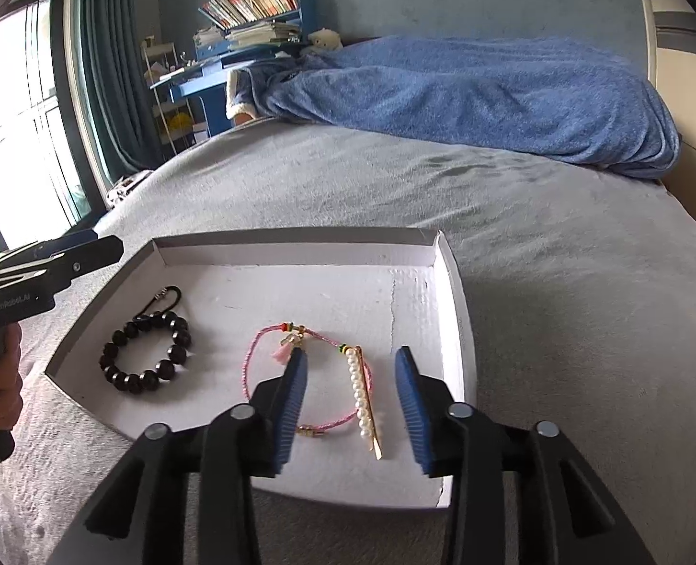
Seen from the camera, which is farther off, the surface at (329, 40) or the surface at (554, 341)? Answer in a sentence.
The surface at (329, 40) sits farther back.

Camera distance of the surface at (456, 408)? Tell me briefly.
About 7.6 cm from the camera.

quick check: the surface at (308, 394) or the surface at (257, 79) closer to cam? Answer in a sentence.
The closer one is the surface at (308, 394).

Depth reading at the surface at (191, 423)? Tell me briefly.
Looks like 14.7 cm.

